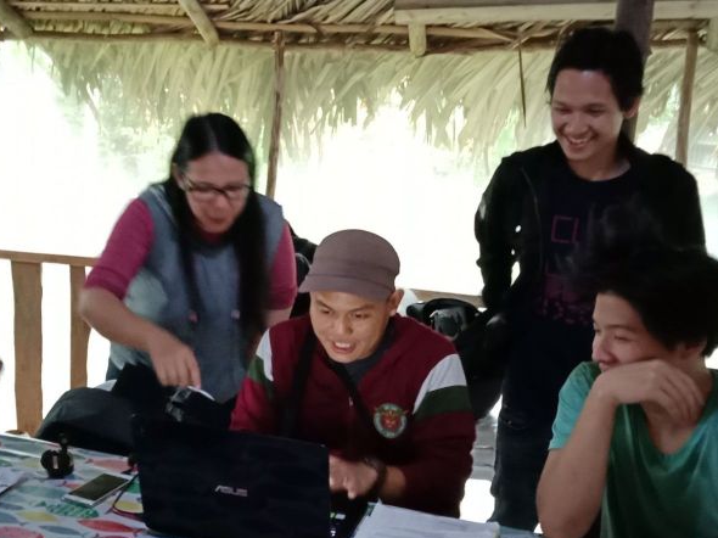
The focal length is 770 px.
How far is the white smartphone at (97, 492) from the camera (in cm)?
131.0
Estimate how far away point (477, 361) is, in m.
1.91
